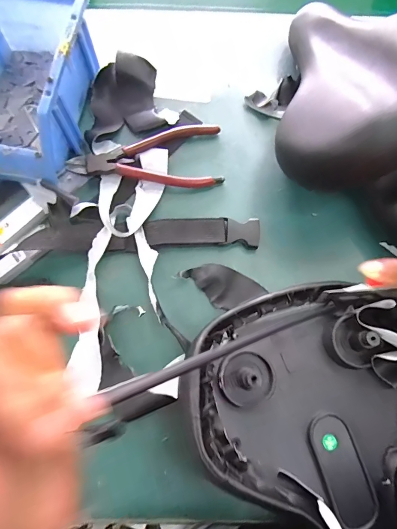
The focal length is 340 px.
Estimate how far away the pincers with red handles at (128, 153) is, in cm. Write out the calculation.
Opposite edges: (67, 162), (223, 180)
Actual size ≈ 16.3 cm
Size in the image = √((223 - 67)² + (180 - 162)²) = 157 px
Distance = focal length × actual size / size in the image = 340 × 16.3 / 157 = 35.3 cm
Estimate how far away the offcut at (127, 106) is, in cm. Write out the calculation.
Opposite edges: (144, 59), (92, 152)
Actual size ≈ 11.4 cm
Size in the image = √((144 - 92)² + (152 - 59)²) = 107 px
Distance = focal length × actual size / size in the image = 340 × 11.4 / 107 = 36.2 cm
